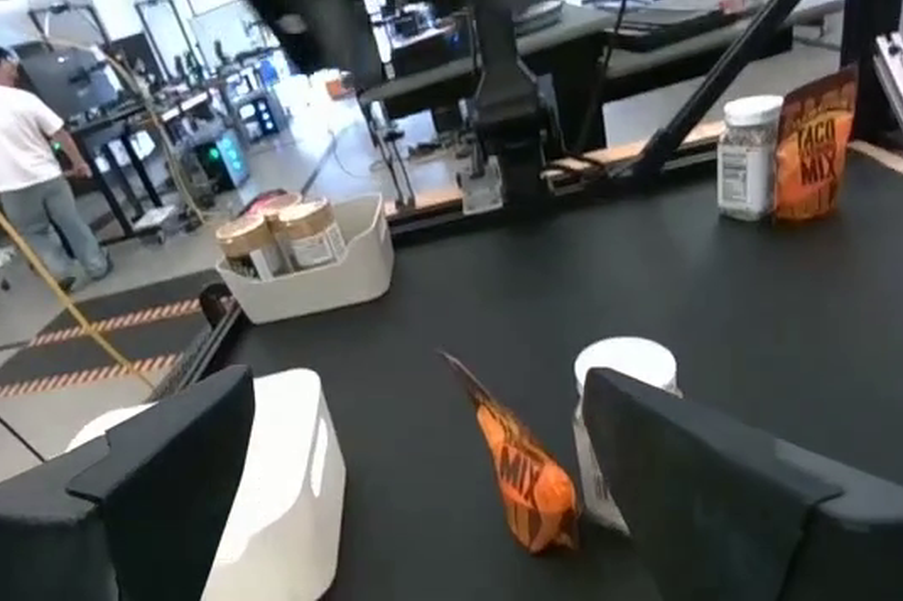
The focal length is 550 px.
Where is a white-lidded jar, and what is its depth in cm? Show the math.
Position in the image: (751, 112)
Edges: (742, 218), (752, 97)
Size in the image = sqrt((752 - 742)^2 + (218 - 97)^2) = 121 px
True size: about 11.0 cm
Distance from the camera = focal length * true size / size in the image = 550 * 11.0 / 121 = 50.0 cm
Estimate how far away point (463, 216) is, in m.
0.71
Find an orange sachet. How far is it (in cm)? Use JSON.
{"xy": [530, 476], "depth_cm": 28.8}
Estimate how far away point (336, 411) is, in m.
0.47
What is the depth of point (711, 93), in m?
0.61
